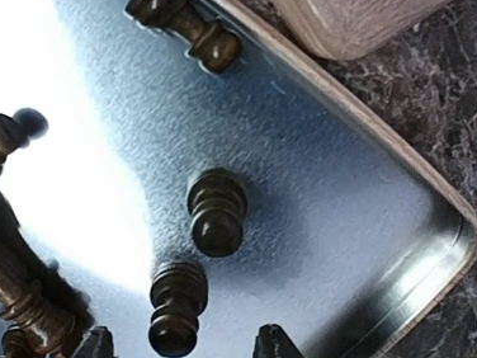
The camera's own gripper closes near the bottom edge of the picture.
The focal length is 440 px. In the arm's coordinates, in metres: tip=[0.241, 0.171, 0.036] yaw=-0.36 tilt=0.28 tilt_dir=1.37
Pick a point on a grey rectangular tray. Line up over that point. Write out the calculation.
Grey rectangular tray: pixel (8, 22)
Going straight down, the gripper lands at: (185, 346)
Error right in the picture ≈ -0.048 m
Error up in the picture ≈ 0.077 m
Picture right, in the arm's axes = (cos(yaw), sin(yaw)) = (cos(-0.36), sin(-0.36)) = (0.936, -0.352)
Picture up, in the arm's axes = (-sin(yaw), cos(yaw)) = (0.352, 0.936)
Move = error right × picture right + error up × picture up = -0.048 × (0.936, -0.352) + 0.077 × (0.352, 0.936) = (-0.018, 0.089) m
Goal = tip + move = (0.241, 0.171) + (-0.018, 0.089) = (0.223, 0.260) m
Length of the move = √((-0.018)² + 0.089²) = 0.091 m
Lined up to begin with (within 0.02 m)? 0.091 ≥ 0.02, so no
